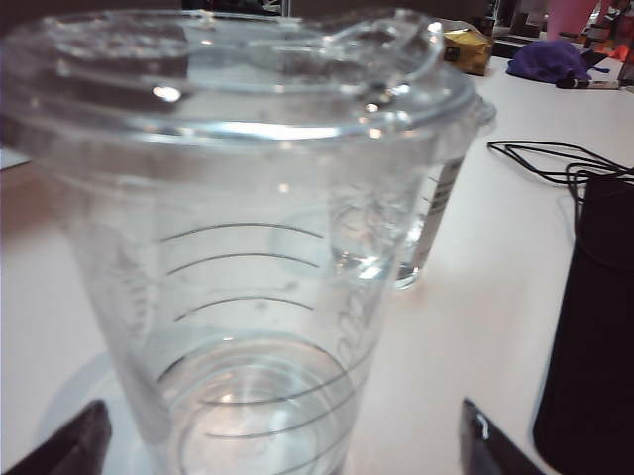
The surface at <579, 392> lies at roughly 8.2in from the camera.
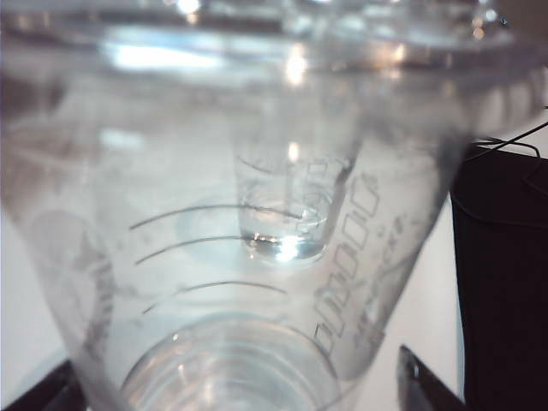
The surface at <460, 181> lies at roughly 14.4in from the camera.
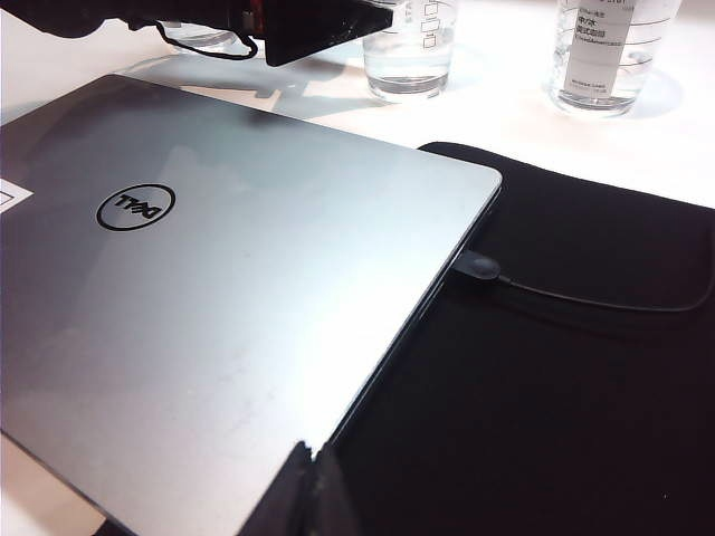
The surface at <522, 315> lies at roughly 8.8in from the camera.
